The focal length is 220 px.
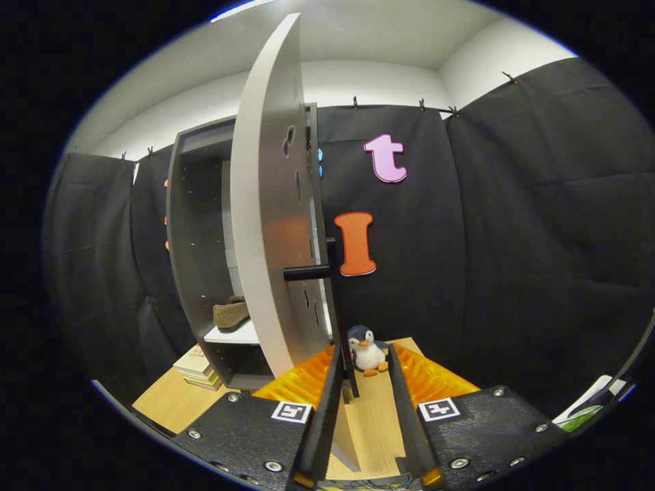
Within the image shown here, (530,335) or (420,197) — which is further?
(420,197)

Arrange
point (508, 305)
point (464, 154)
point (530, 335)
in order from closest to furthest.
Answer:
1. point (530, 335)
2. point (508, 305)
3. point (464, 154)

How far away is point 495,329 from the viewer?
75.6 cm

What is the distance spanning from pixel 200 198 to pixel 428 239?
95.5 cm

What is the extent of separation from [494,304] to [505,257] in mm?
264

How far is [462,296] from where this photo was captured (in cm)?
95.3

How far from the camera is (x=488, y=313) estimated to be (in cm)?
81.2

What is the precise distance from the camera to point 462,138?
34.58 inches

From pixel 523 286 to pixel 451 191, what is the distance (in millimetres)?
626

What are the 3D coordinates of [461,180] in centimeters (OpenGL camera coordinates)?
(66.0, 39.1, -93.8)

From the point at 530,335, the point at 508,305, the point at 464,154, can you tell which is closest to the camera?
the point at 530,335

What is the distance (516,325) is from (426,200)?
0.799 metres

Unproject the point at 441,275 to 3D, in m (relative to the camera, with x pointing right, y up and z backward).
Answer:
(0.542, -0.166, -0.966)

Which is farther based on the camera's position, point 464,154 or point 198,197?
point 464,154

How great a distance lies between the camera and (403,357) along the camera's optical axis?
0.383 ft

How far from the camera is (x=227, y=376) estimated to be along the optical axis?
0.517 metres

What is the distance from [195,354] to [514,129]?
5.536 ft

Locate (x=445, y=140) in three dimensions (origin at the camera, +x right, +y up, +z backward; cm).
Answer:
(60.3, 66.2, -95.7)

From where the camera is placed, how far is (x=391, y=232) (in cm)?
98.8

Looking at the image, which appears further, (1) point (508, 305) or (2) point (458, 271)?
(2) point (458, 271)

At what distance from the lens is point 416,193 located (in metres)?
0.975

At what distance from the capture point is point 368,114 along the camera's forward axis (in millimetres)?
990

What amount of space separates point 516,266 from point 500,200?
33.7 cm
